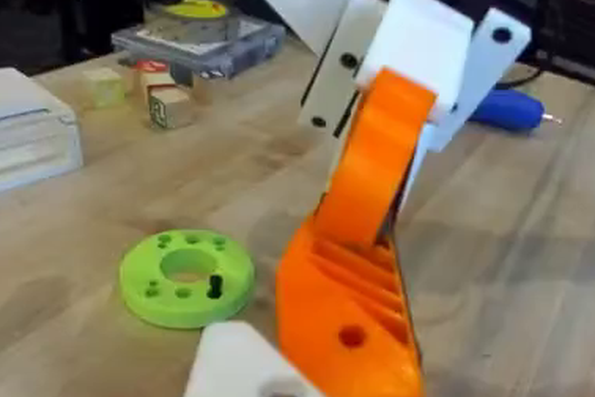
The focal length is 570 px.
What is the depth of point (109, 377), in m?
0.335
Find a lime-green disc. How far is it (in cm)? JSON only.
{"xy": [186, 270], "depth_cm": 41.3}
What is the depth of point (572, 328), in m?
0.433
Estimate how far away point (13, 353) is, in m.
0.338
